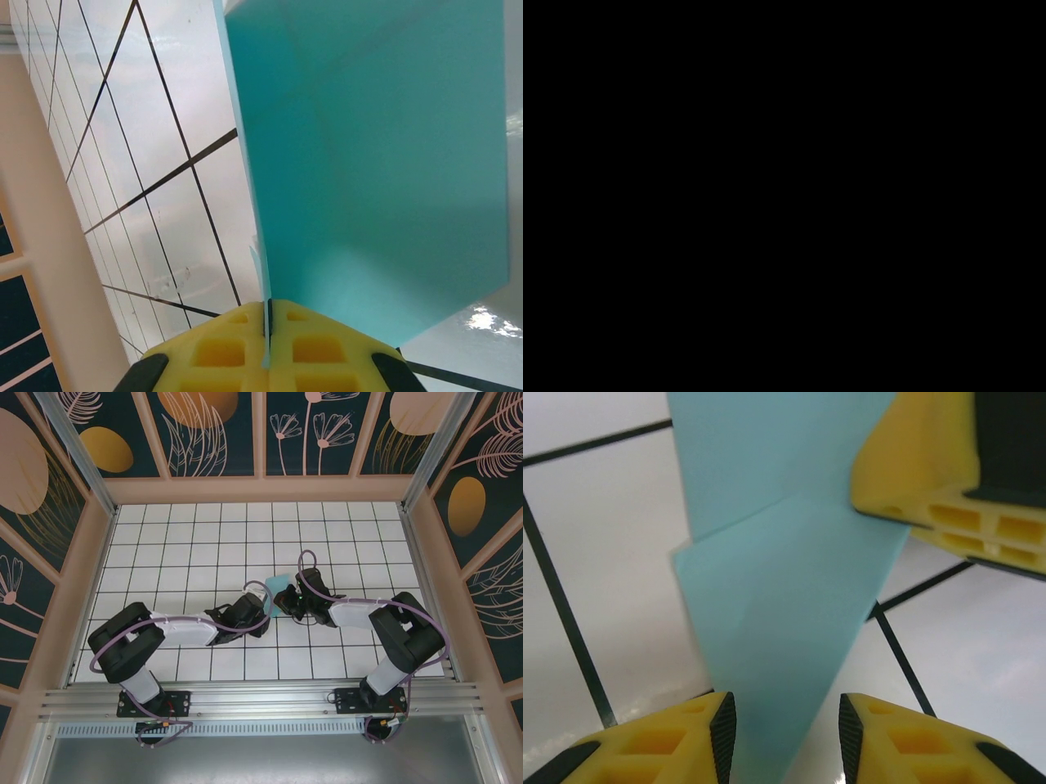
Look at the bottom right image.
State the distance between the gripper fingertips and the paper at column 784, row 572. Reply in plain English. The Euclidean distance from the gripper fingertips to the paper at column 784, row 572 is 0.05 meters.
